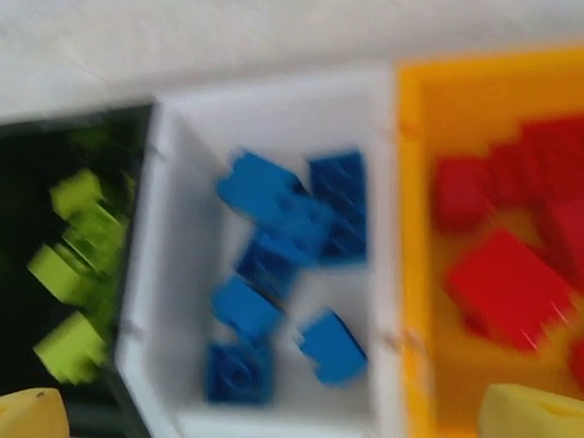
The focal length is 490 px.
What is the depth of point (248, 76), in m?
0.346
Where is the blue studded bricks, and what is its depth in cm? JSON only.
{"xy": [283, 227], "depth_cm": 25.2}
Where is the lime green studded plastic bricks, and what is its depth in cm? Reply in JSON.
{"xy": [75, 265], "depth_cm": 30.4}
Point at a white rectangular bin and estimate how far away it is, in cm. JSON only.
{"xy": [269, 83], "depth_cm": 24.3}
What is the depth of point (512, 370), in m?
0.233
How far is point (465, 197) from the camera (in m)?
0.234
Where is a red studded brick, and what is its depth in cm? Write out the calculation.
Pixel: (519, 276)
Edge pixels: (466, 254), (545, 328)
Span in the image = √((545 - 466)² + (328 - 254)²) = 108 px
Physical span ≈ 4.2 cm
Depth = focal length × physical span / span in the image = 490 × 4.2 / 108 = 19.1 cm
